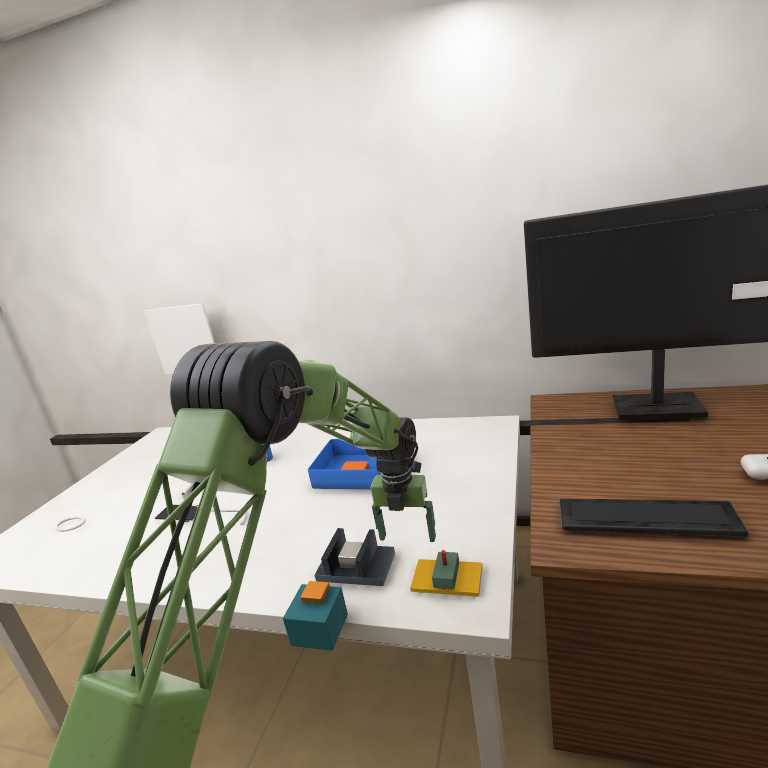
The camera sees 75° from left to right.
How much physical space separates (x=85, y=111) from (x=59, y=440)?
162.6 centimetres

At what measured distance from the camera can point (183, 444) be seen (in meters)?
0.55

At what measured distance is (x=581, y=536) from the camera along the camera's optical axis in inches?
50.67

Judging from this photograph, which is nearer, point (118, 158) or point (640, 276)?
point (640, 276)

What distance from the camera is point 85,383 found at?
2.93 meters

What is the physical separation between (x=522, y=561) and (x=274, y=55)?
2.37 meters

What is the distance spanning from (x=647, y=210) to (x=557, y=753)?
66.55 inches

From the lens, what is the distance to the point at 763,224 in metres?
1.52

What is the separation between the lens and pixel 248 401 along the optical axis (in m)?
0.54

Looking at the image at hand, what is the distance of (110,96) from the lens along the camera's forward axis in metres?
2.23

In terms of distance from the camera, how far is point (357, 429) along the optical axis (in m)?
0.81

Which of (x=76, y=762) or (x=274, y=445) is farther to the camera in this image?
(x=274, y=445)

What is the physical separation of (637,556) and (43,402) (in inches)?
130.98

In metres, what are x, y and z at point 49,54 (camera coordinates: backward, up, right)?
(-2.226, 1.477, -1.500)

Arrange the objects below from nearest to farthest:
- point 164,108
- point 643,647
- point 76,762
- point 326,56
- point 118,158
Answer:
1. point 76,762
2. point 643,647
3. point 326,56
4. point 164,108
5. point 118,158

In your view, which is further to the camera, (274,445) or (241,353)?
(274,445)

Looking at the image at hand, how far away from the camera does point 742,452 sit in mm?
1514

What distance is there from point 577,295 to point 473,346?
0.57m

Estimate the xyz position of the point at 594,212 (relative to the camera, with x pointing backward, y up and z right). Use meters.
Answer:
(-1.633, 0.564, 0.693)

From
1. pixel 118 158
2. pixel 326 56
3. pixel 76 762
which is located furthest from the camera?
pixel 118 158

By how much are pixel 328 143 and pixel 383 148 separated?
237 mm

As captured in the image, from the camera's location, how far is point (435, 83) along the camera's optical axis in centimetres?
187.2

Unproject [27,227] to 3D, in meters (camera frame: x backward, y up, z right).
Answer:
(-2.614, 0.824, -1.877)
